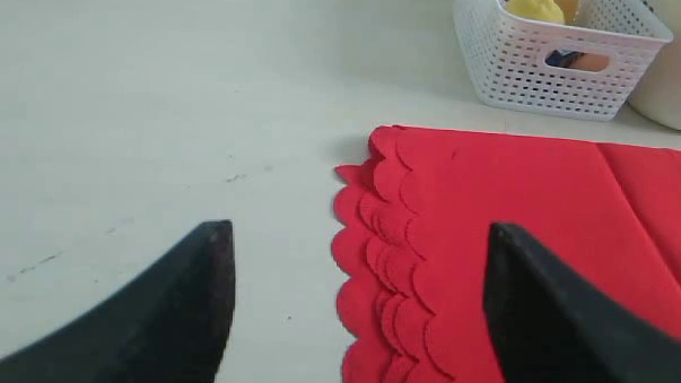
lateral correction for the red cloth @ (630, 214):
right
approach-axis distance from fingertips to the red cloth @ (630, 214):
24 centimeters
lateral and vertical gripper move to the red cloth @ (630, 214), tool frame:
right: 19 centimeters and down: 13 centimeters
